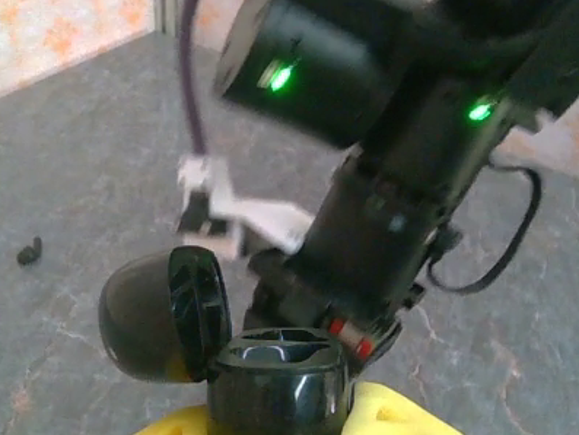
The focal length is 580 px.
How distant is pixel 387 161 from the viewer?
0.814 feet

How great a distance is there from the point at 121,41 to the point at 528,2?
74.1 centimetres

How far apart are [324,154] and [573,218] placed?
0.899ft

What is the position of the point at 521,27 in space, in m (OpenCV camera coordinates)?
(0.082, -0.067, 0.204)

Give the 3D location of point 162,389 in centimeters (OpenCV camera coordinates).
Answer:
(-8.8, 11.9, 39.6)

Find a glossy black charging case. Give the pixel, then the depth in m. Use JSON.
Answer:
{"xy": [276, 399], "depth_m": 0.074}

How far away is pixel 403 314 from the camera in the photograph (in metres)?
0.478

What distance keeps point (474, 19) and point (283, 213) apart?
124mm

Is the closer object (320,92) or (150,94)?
(320,92)

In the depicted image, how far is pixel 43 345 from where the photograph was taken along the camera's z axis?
0.410m

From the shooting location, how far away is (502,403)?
16.61 inches

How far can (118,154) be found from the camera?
610 mm

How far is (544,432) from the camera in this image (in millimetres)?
407

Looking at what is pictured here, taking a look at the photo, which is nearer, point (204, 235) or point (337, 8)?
point (337, 8)

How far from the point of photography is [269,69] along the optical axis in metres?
0.211

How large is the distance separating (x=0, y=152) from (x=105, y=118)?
124mm

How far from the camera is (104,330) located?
0.083 metres

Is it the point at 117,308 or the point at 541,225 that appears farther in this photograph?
the point at 541,225
